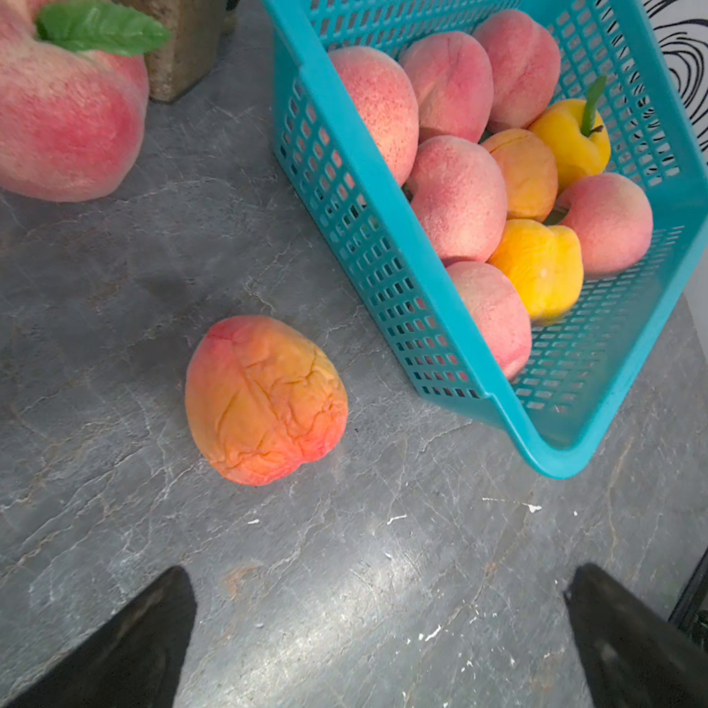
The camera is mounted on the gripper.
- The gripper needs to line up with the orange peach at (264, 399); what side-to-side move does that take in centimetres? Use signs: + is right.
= -4.6
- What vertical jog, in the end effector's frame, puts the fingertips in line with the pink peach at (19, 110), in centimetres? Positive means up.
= +9.8
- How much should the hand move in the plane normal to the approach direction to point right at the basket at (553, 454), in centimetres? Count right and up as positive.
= +8.0, -3.1
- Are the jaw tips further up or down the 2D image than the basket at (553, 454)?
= down
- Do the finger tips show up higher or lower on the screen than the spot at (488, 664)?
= higher
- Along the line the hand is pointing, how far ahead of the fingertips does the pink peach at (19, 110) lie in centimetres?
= 9.0
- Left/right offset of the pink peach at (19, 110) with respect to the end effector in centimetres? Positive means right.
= -11.9
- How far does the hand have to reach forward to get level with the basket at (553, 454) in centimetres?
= 8.2
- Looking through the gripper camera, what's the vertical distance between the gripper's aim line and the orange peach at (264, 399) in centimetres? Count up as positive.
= +0.2
